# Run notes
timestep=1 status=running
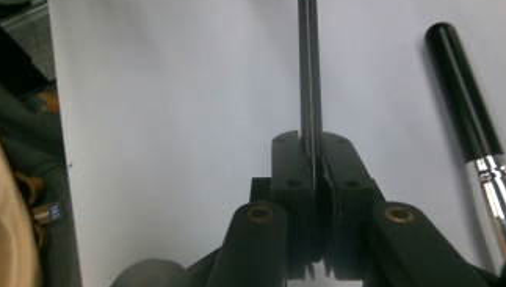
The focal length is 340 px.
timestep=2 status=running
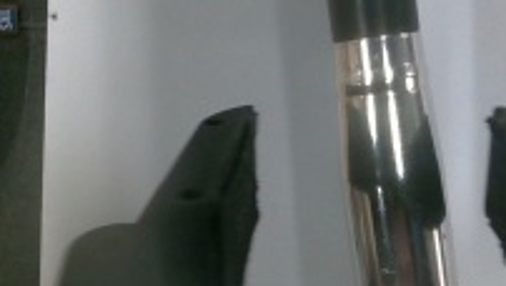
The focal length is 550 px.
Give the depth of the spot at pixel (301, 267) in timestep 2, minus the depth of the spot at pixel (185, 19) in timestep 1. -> -5.7 cm
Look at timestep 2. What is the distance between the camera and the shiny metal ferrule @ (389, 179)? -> 8.5 cm
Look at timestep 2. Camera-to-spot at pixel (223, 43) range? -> 17.3 cm
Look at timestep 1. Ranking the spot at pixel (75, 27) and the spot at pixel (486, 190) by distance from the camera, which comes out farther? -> the spot at pixel (75, 27)
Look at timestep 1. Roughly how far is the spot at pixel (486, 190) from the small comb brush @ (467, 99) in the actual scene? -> 4.5 cm
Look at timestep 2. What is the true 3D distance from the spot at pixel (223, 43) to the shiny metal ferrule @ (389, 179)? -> 10.0 cm
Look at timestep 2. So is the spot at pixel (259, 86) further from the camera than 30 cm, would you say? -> no
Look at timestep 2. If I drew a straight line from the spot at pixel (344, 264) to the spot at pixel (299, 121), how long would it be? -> 4.7 cm
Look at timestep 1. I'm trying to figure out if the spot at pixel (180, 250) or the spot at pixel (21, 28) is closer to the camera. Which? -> the spot at pixel (180, 250)
